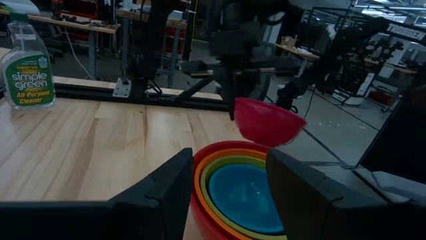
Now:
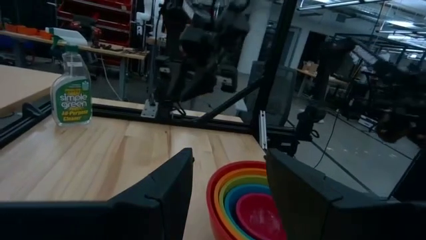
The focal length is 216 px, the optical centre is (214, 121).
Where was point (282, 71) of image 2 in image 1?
[261, 46]
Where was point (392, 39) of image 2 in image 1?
[366, 13]
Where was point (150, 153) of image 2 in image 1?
[125, 136]
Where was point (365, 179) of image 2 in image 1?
[337, 150]
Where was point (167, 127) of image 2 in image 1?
[142, 106]
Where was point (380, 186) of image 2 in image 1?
[350, 156]
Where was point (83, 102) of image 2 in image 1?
[42, 81]
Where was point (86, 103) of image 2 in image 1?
[47, 83]
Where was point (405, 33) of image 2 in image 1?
[378, 7]
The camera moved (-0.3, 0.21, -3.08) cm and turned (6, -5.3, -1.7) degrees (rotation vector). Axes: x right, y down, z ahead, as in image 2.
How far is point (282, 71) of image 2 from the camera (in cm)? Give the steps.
Same point in image 1: (261, 46)
Lens distortion: small
With the camera's turn undone = (261, 46) rotated by (-6, 5.3, 1.7) degrees = (283, 71)
Disparity in x = 283 − 282 = 1 px, too small to triangulate
Depth ≈ 204.2 cm
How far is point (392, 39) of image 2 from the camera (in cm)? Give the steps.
Same point in image 1: (366, 13)
Lens distortion: small
With the camera's turn undone = (366, 13) rotated by (-6, 5.3, 1.7) degrees = (393, 38)
Disparity in x = 393 − 392 = 1 px, too small to triangulate
Depth ≈ 472.9 cm
